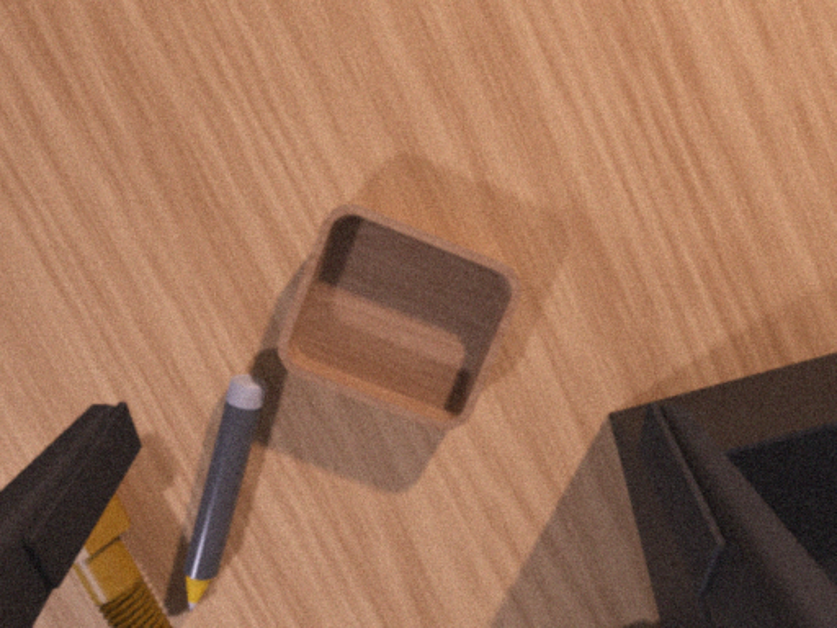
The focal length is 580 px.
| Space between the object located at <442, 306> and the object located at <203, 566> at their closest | 1.6 cm |
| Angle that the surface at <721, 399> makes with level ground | 90 deg |
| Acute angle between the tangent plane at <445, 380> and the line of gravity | 90 deg |
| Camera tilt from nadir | 7 deg |
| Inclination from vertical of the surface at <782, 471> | 90 deg |
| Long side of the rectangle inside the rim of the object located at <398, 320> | 7.3 cm |
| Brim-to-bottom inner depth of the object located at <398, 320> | 1.7 cm |
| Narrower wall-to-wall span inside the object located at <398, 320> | 6.3 cm |
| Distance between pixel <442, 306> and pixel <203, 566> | 14.7 cm |
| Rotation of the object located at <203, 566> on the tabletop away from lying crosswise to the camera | 74 deg |
